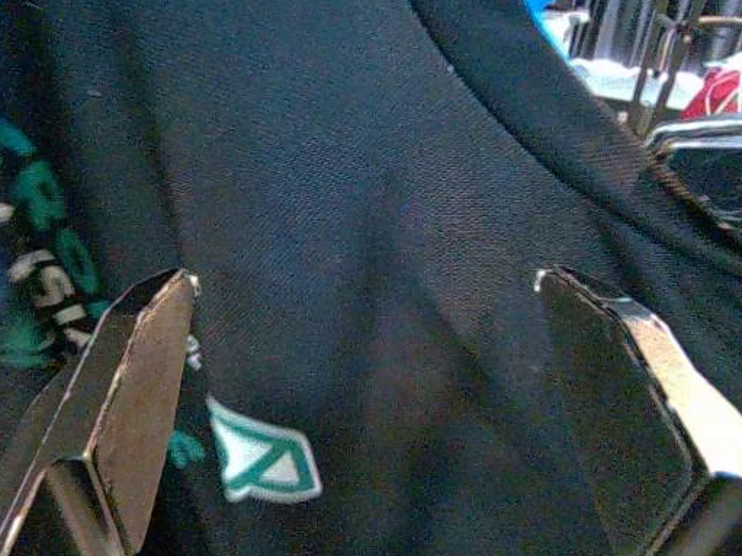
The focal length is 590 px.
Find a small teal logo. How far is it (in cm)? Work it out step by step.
Location: (263, 463)
Edges: (217, 456), (307, 439)
Apparent span = sqrt((307 - 217)**2 + (456 - 439)**2) = 92 px
Physical span ~ 2.5 cm
Depth = focal length * physical span / apparent span = 590 * 2.5 / 92 = 16.0 cm
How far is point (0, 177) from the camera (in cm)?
14.3
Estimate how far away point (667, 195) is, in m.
0.116
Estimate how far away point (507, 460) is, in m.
0.142
